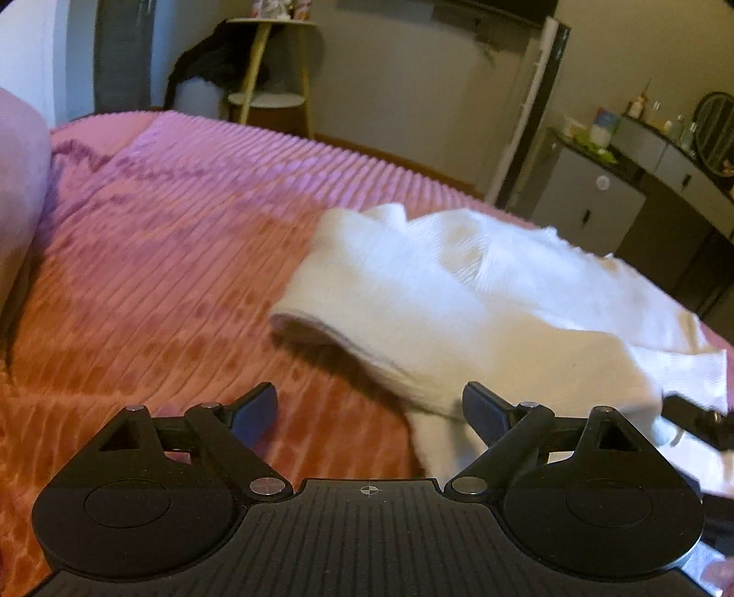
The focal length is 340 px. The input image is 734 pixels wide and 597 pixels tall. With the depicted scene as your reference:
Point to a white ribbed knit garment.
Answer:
(464, 294)

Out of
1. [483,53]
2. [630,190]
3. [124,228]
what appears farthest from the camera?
[483,53]

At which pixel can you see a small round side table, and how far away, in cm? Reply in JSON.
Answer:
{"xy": [271, 60], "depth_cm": 145.3}

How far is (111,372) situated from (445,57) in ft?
5.537

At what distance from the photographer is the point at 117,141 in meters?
0.331

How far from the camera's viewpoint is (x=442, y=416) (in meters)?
0.164

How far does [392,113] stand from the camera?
1.519 meters

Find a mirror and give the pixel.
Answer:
(717, 136)

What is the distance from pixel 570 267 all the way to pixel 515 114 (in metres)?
1.228

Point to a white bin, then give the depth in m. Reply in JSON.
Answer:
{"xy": [199, 98], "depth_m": 1.343}

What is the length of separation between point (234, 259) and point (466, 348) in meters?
0.168

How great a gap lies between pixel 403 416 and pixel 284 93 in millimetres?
1777

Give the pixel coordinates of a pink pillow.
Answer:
(19, 184)

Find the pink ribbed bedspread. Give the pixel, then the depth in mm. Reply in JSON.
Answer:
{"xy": [161, 257], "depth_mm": 216}

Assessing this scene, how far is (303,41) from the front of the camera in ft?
4.234

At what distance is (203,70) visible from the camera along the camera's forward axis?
125.2 centimetres

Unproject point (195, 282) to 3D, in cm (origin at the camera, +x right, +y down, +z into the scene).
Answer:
(-11.5, -1.4, 20.8)

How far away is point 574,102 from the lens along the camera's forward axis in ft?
3.560

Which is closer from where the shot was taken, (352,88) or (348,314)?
(348,314)

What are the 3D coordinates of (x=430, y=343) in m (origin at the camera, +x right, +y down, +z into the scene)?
(0.030, 0.019, 0.164)

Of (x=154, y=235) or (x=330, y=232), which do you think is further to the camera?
(x=154, y=235)

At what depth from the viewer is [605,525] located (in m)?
0.041

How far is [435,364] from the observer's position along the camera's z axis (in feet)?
0.522
